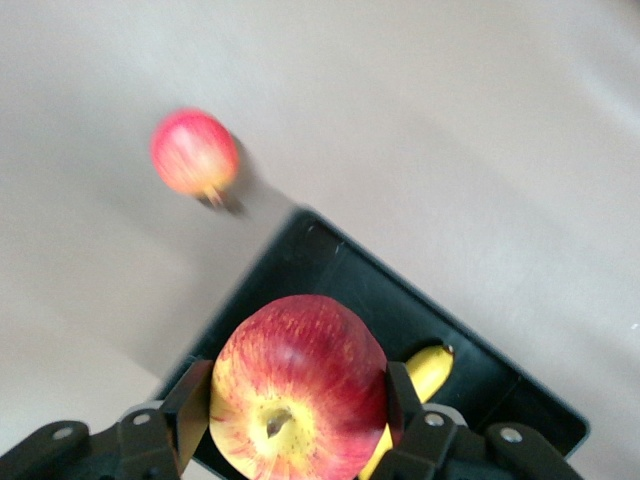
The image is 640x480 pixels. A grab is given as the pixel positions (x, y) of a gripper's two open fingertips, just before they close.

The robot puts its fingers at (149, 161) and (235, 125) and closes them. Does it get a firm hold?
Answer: Yes

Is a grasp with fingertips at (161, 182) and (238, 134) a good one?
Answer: Yes

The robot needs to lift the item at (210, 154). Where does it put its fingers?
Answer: [[187, 201], [211, 108]]

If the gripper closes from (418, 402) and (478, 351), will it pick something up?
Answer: No

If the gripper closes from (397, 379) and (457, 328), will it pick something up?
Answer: Yes

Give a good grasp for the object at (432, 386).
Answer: [[393, 364], [459, 368]]

